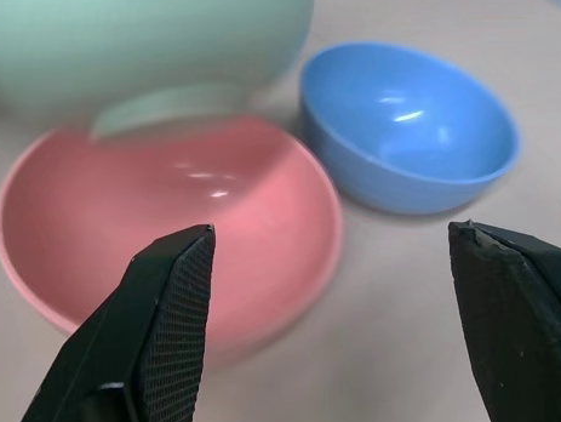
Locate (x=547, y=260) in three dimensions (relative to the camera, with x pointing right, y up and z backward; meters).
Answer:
(0.041, -0.008, -0.073)

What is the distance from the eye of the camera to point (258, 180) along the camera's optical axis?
0.836ft

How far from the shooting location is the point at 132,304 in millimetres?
69

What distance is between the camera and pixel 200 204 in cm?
25.3

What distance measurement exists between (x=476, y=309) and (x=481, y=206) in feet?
0.801

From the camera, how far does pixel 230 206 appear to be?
25.6 centimetres

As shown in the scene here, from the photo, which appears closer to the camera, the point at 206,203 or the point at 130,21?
the point at 130,21

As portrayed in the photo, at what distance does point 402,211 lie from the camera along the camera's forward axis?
10.23 inches

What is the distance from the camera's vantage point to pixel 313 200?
23.4cm

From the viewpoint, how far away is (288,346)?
0.219m

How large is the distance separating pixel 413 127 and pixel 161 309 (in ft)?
0.952

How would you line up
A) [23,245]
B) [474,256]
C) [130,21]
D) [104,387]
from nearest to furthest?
[104,387], [474,256], [130,21], [23,245]

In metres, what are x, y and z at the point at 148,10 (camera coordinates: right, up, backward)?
(-0.037, 0.056, -0.130)

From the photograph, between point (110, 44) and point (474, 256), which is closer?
point (474, 256)

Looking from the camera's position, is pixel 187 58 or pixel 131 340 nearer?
pixel 131 340

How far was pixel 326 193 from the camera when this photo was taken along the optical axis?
0.226 meters

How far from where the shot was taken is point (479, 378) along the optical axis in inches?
3.37

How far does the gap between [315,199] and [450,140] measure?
14.7 centimetres

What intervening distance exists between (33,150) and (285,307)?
0.414 feet

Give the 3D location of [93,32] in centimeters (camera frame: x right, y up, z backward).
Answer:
(-5.1, 4.9, -13.0)

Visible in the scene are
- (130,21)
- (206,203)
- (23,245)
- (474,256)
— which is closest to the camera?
(474,256)

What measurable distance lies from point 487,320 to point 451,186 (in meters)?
0.166

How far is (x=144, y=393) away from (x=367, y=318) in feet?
0.612
